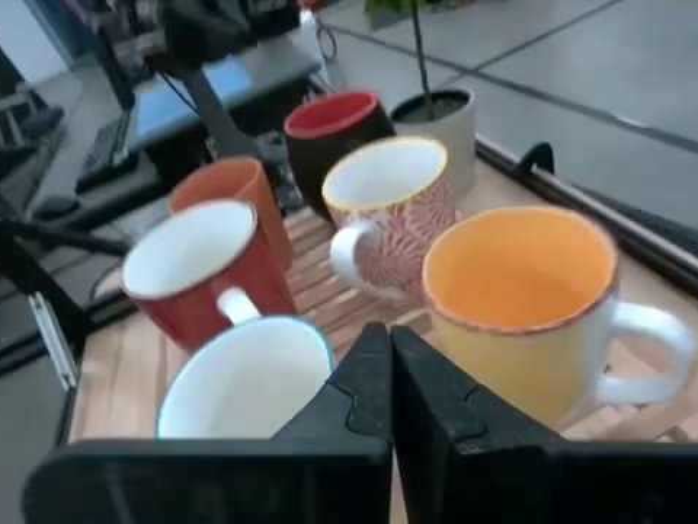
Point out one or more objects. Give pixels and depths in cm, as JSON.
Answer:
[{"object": "yellow-orange mug", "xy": [530, 304], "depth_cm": 26.7}]

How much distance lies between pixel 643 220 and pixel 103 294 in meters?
1.088

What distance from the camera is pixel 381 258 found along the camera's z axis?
0.311 metres

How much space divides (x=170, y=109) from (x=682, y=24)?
10.921 ft

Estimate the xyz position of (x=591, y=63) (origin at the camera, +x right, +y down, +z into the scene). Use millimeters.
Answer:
(1541, -1266, 2996)

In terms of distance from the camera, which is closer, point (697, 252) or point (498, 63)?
point (697, 252)

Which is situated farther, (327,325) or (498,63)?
(498,63)

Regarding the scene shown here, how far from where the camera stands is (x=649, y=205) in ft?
6.243

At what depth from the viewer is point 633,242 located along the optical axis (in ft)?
1.797

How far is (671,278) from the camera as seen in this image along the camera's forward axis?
502mm

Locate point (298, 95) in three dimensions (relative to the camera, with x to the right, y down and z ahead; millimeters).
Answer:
(-132, -437, 1237)

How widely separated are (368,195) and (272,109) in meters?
0.978

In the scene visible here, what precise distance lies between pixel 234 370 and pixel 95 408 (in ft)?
1.884

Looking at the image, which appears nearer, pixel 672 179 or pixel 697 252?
pixel 697 252

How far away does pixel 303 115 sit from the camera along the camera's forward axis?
44.8 centimetres

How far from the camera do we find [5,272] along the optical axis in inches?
28.02

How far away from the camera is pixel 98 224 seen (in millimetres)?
1201

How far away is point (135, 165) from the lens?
133.1 cm
